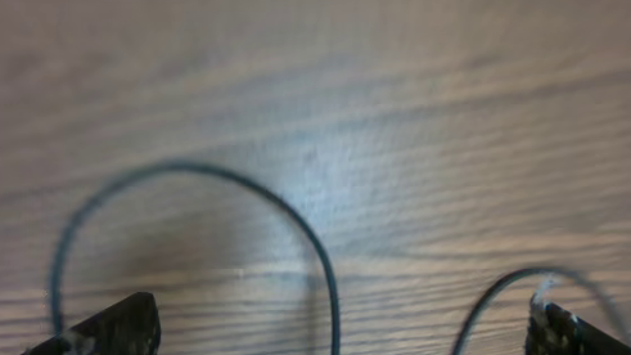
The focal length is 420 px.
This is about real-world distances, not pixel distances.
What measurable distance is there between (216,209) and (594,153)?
0.254 m

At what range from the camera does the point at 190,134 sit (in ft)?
0.773

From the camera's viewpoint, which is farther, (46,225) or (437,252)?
(437,252)

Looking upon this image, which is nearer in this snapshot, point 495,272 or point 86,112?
point 86,112

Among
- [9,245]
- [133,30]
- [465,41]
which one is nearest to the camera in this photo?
[9,245]

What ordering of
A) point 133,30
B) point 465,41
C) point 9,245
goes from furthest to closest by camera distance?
point 465,41 → point 133,30 → point 9,245

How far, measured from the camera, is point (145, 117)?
233 millimetres

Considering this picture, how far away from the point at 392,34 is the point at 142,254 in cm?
19.5

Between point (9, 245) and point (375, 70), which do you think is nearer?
point (9, 245)

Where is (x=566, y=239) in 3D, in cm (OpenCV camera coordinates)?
(16.6, 4.1, 26.4)

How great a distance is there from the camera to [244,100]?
24.2 cm

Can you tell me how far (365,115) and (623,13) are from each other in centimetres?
22.7

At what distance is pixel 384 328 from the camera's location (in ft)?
0.780

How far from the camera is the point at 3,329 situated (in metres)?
0.210

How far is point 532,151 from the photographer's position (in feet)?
0.880

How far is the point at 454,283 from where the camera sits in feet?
0.813

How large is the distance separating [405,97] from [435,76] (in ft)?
0.085

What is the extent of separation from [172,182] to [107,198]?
33 millimetres

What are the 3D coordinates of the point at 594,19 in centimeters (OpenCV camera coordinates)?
(20.7, -11.7, 29.1)

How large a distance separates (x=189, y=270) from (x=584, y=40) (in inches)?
12.11

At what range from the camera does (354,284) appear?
238 mm

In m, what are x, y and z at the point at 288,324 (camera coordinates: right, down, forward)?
(-0.014, 0.080, 0.230)

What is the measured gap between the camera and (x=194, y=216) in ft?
0.755
